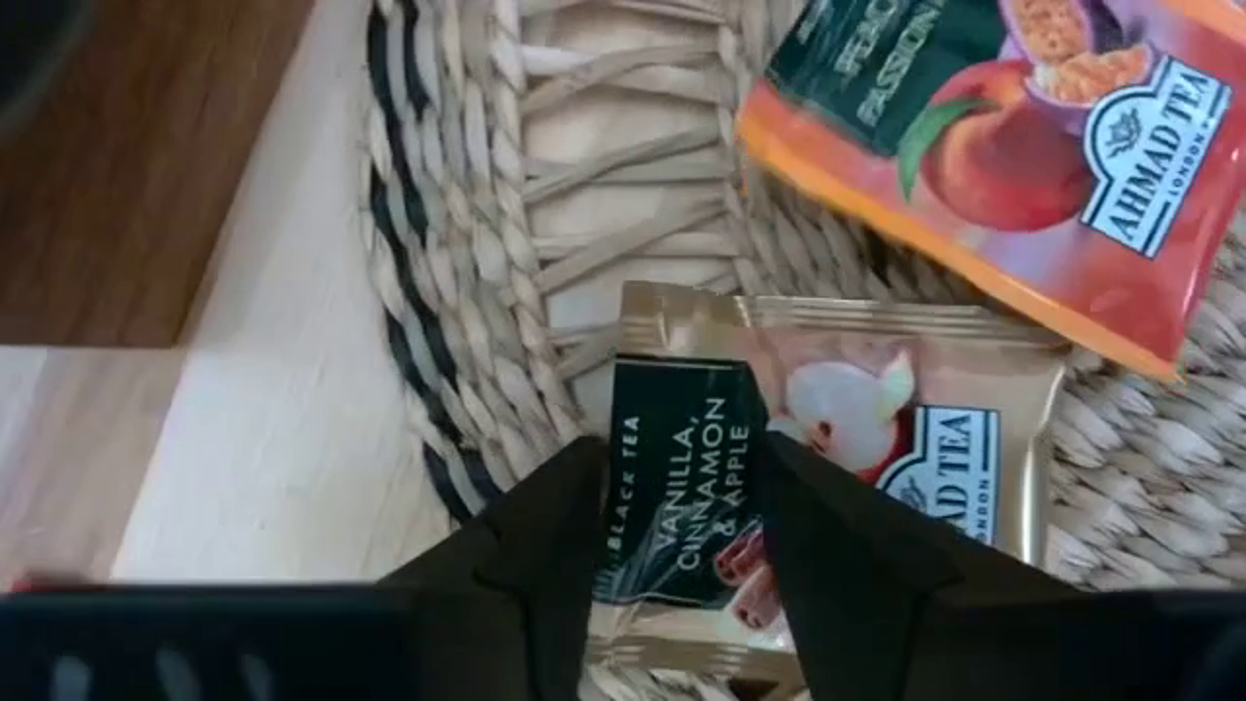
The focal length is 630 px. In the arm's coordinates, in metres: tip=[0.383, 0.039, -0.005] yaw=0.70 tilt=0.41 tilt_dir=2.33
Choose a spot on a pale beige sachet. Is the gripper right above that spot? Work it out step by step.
Pale beige sachet: at (855, 421)
Spot straight below the gripper: (685, 465)
Offset right in the picture ≈ 0.024 m
Offset up in the picture ≈ 0.008 m
Picture right, in the arm's axes = (cos(yaw), sin(yaw)) = (cos(0.70), sin(0.70)) = (0.765, 0.644)
Picture up, in the arm's axes = (-sin(yaw), cos(yaw)) = (-0.644, 0.765)
Move = offset right * picture right + offset up * picture up = 0.024 * (0.765, 0.644) + 0.008 * (-0.644, 0.765) = (0.013, 0.022) m
Goal = tip + move = (0.383, 0.039) + (0.013, 0.022) = (0.396, 0.061) m
Length of the move = sqrt(0.013^2 + 0.022^2) = 0.026 m
Lined up (within 0.02 m)? 0.026 >= 0.02, so no
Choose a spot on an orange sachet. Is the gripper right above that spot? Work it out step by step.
Orange sachet: at (974, 135)
Spot straight below the gripper: (685, 465)
Offset right in the picture ≈ 0.042 m
Offset up in the picture ≈ 0.050 m
Picture right, in the arm's axes = (cos(yaw), sin(yaw)) = (cos(0.70), sin(0.70)) = (0.765, 0.644)
Picture up, in the arm's axes = (-sin(yaw), cos(yaw)) = (-0.644, 0.765)
Move = offset right * picture right + offset up * picture up = 0.042 * (0.765, 0.644) + 0.050 * (-0.644, 0.765) = (0.000, 0.065) m
Goal = tip + move = (0.383, 0.039) + (0.000, 0.065) = (0.383, 0.104) m
Length of the move = sqrt(0.000^2 + 0.065^2) = 0.065 m
Lined up (within 0.02 m)? 0.065 >= 0.02, so no
